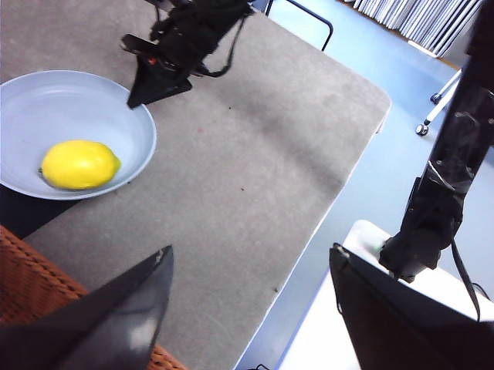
For the fingers to point right at the wicker basket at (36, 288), the wrist-cam view says move down.
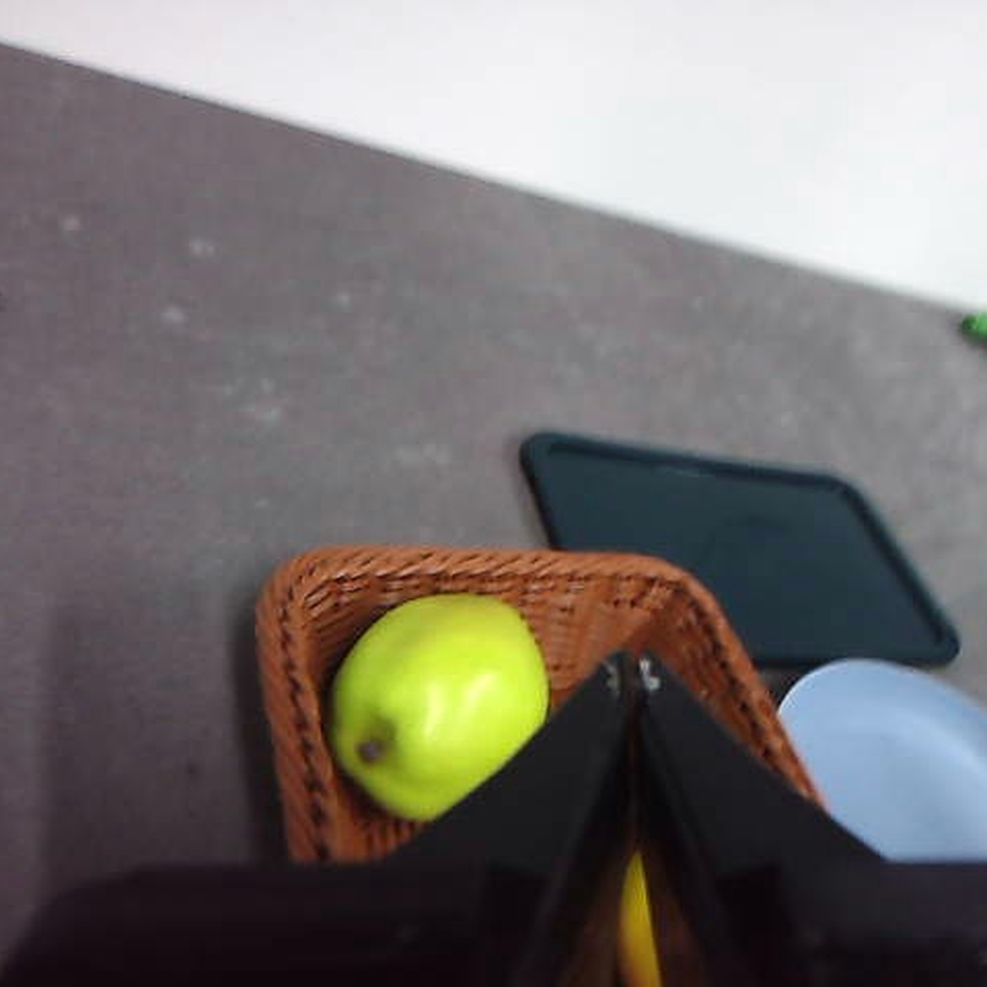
For the fingers to point right at the green apple, the wrist-cam view says move down.
